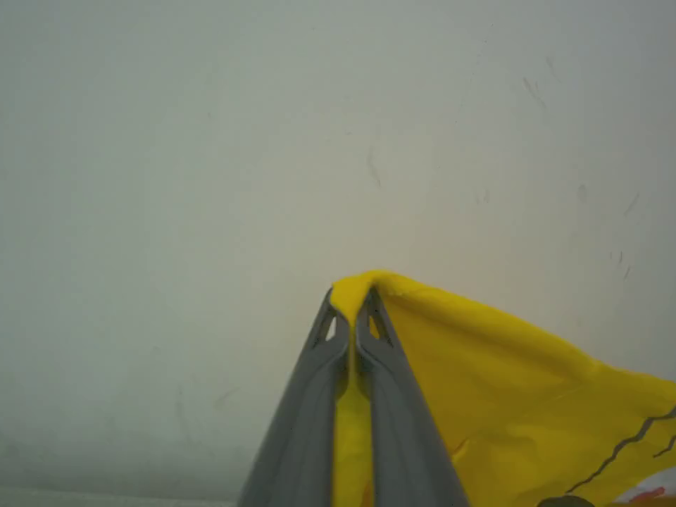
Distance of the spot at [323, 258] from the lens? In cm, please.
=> Its depth is about 29.7 centimeters.
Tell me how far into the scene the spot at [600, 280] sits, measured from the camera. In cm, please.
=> Close to 33.0 centimeters.
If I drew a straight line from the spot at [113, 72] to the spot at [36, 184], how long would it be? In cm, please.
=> I get 10.0 centimeters.
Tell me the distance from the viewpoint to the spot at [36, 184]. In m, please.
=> The depth is 0.261 meters.
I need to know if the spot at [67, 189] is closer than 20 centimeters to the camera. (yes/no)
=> No.
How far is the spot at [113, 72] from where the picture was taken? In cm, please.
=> Its depth is about 24.2 centimeters.
